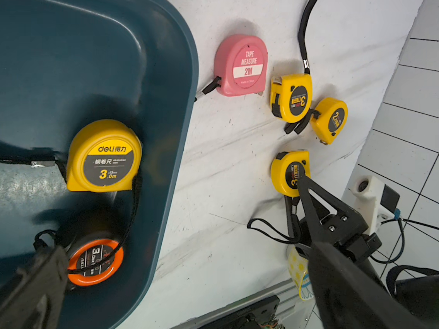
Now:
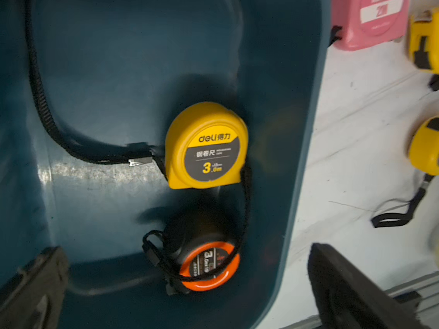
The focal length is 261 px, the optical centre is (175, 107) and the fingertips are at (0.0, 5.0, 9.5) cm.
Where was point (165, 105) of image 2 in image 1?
[73, 117]
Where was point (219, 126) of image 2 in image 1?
[117, 140]
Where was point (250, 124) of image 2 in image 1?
[144, 141]
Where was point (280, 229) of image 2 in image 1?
[156, 231]
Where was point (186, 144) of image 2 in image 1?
[86, 151]
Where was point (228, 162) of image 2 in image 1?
[123, 171]
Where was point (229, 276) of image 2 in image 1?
[112, 272]
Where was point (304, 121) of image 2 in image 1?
[179, 143]
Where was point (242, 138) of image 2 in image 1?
[136, 152]
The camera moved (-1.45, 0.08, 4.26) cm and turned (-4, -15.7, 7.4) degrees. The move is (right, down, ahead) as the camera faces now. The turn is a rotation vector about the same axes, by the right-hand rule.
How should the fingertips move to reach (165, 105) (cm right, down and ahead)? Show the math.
Match in image 1: (73, 117)
Lens distortion: small
Without the rotation = (73, 117) rotated by (4, 15.7, -7.4) degrees = (150, 106)
Parallax in x = 150 - 165 = -15 px
Pixels from centre = 150 - 175 = -25 px
Depth = (focal length × move right - pixels from centre × move ahead) / parallax = (261 × (-1.45) - (-25) × 4.26) / (-15) = (-378.45 - (-106.5)) / (-15) = -271.95 / (-15) = 18.1 cm
Right of the camera = (x - centre x) × depth / focal length = (165 - 175) × 18.1 / 261 = -0.7 cm
Down from the camera = (y - centre y) × depth / focal length = (105 - 107) × 18.1 / 261 = -0.1 cm
Offset = (right, down, depth) - fingertips = (-0.7, -0.1, 18.1) - (0.0, 5.0, 9.5) = (-0.7, -5.1, 8.6) cm
Between the fingers? no
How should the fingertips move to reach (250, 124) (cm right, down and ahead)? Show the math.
Match in image 1: (144, 141)
Lens distortion: small
Without the rotation = (144, 141) rotated by (4, 15.7, -7.4) degrees = (219, 122)
Parallax in x = 219 - 250 = -31 px
Pixels from centre = 219 - 175 = 44 px
Depth = (focal length × move right - pixels from centre × move ahead) / parallax = (261 × (-1.45) - 44 × 4.26) / (-31) = (-378.45 - 187.44) / (-31) = -565.89 / (-31) = 18.3 cm
Right of the camera = (x - centre x) × depth / focal length = (250 - 175) × 18.3 / 261 = 5.3 cm
Down from the camera = (y - centre y) × depth / focal length = (124 - 107) × 18.3 / 261 = 1.2 cm
Offset = (right, down, depth) - fingertips = (5.3, 1.2, 18.3) - (0.0, 5.0, 9.5) = (5.3, -3.8, 8.8) cm
Between the fingers? no
